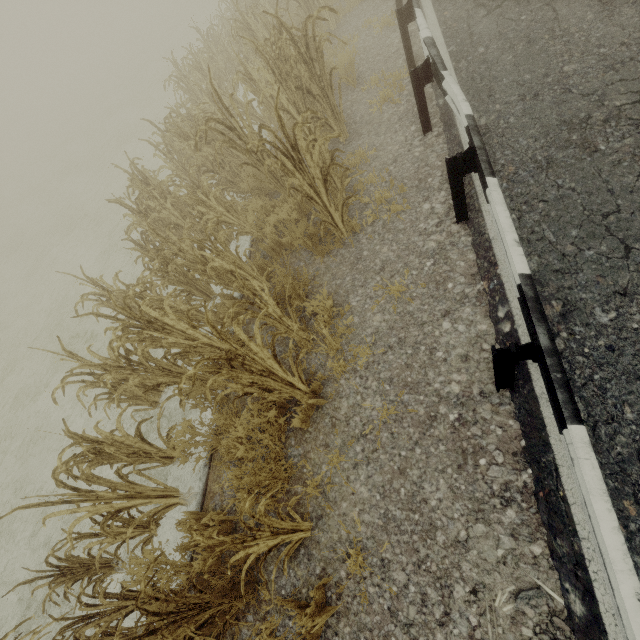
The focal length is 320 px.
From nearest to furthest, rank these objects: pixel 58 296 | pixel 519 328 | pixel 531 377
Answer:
pixel 531 377, pixel 519 328, pixel 58 296

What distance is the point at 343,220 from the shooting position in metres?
4.32

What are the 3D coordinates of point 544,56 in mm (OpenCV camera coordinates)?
(2897, -3400, 4129)

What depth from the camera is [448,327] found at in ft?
10.7

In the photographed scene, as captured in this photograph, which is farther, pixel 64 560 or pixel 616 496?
pixel 64 560

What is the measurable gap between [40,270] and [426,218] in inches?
596

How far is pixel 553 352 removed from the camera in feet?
6.28

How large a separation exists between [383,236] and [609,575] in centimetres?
365

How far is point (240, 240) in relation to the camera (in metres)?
6.70

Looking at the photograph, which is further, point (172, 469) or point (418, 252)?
point (172, 469)

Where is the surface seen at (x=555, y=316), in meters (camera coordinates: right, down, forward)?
(2.00, -0.03, 2.72)

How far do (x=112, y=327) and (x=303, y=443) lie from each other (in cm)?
292

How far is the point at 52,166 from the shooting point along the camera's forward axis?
22484 mm

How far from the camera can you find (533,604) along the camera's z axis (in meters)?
2.12

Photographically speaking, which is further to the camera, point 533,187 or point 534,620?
point 533,187

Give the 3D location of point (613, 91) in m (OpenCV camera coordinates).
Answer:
(3.12, -2.43, 3.40)

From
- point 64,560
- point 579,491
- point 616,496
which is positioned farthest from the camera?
point 64,560

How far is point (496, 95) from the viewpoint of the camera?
425cm

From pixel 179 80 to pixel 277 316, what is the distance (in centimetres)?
974

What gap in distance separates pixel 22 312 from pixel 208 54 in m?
10.6

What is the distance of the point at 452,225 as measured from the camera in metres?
3.80

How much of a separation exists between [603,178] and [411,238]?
1.86 meters

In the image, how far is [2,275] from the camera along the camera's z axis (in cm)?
1516
